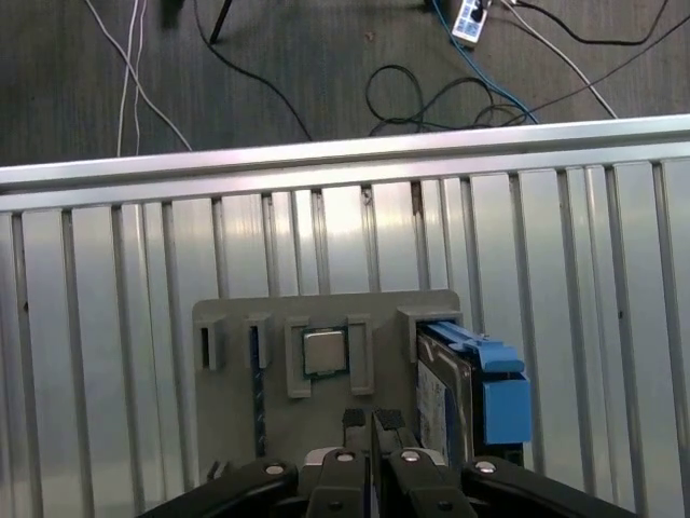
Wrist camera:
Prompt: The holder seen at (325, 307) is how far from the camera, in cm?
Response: around 33.0 cm

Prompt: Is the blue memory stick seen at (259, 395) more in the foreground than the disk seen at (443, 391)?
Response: no

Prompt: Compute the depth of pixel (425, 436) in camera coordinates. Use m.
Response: around 0.285 m

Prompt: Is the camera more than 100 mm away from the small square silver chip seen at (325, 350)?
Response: yes

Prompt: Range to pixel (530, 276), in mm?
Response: around 344 mm

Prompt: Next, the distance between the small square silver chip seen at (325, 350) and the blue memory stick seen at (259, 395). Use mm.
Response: around 58 mm

